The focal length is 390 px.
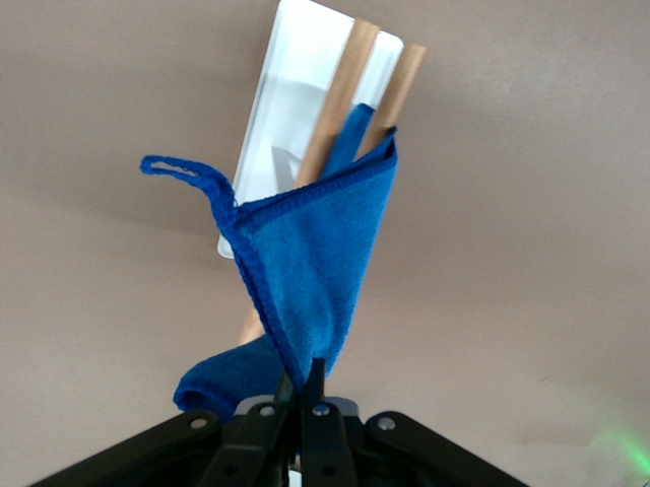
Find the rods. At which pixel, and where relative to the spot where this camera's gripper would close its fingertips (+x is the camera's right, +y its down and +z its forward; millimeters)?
[345,100], offset (20, -145, 55)

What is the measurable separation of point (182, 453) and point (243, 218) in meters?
0.07

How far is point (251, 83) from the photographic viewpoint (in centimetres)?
32.7

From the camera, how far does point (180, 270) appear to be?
41.0 cm

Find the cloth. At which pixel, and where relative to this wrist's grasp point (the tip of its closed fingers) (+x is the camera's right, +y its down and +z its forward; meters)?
(314, 264), offset (0.005, -0.056, -0.009)

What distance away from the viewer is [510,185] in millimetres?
427

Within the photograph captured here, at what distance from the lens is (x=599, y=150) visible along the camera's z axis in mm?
423

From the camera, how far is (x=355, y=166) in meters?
0.17

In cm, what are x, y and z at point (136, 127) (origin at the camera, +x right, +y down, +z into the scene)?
(-16.1, -10.2, 32.9)

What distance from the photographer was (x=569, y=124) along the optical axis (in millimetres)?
400

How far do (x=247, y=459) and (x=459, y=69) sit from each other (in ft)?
1.19

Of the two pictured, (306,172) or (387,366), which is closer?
(306,172)

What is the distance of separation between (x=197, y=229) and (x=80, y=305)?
154 millimetres

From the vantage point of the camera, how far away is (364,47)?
202 millimetres

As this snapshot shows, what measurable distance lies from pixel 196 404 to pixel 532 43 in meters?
0.39

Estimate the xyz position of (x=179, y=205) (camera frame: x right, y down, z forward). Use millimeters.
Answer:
(-141, -40, 372)

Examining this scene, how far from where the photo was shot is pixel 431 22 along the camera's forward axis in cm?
32.7

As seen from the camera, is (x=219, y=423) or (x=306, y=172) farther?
(x=306, y=172)

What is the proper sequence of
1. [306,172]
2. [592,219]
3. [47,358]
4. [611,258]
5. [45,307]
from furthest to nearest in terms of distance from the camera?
[611,258] > [592,219] > [47,358] > [45,307] > [306,172]
